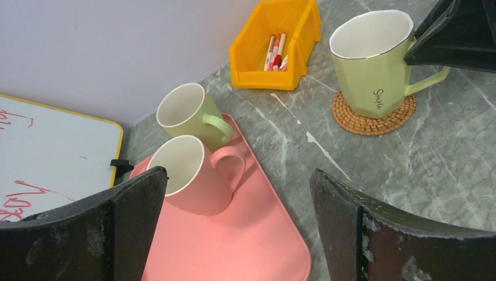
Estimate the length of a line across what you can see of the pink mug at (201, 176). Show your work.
Physical span ≈ 12.0 cm
Opposite edges: (149, 162), (236, 186)
Span in pixels = √((236 − 149)² + (186 − 162)²) = 90 px
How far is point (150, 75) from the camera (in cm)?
52.0
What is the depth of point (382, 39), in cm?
29.9
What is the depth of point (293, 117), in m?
0.40
